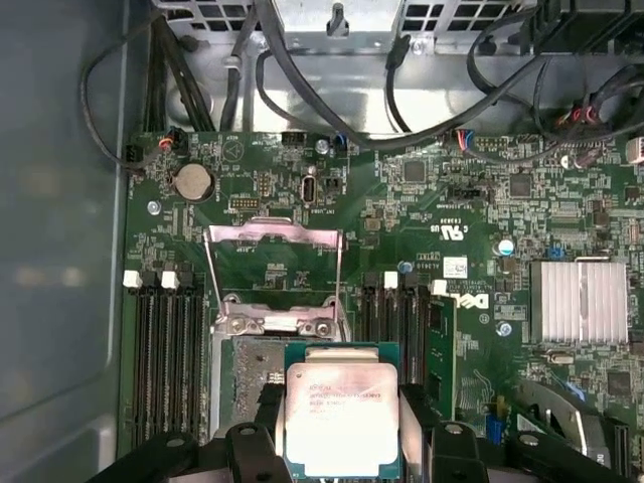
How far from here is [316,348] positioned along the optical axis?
0.16 m

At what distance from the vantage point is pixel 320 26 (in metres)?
0.14

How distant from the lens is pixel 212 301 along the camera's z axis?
0.22 metres

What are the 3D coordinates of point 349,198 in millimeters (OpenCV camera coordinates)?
(17, -26, 222)

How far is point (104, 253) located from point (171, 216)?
40 millimetres

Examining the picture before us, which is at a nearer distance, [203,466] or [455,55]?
[203,466]

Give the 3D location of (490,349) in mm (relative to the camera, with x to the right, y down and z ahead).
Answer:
(92, 56, 215)

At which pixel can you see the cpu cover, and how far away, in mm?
[273, 228], 218 mm

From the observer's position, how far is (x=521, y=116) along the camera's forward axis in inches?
9.13

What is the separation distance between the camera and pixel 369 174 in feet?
0.73

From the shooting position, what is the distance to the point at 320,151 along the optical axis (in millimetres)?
223

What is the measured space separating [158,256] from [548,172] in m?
0.22

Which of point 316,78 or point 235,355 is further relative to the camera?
point 316,78

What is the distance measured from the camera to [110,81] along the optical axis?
211 millimetres

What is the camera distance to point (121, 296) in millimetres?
222

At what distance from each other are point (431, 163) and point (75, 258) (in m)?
0.19

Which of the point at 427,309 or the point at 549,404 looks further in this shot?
the point at 427,309

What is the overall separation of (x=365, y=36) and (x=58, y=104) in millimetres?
135
